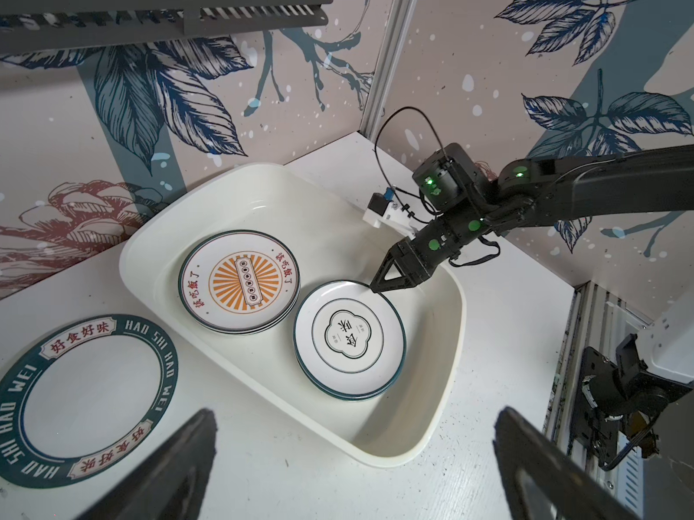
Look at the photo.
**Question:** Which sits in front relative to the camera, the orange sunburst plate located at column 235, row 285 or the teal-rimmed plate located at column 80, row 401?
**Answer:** teal-rimmed plate

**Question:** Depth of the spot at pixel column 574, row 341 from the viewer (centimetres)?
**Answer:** 60.6

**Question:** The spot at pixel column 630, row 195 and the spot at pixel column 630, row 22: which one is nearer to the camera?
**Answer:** spot at pixel column 630, row 195

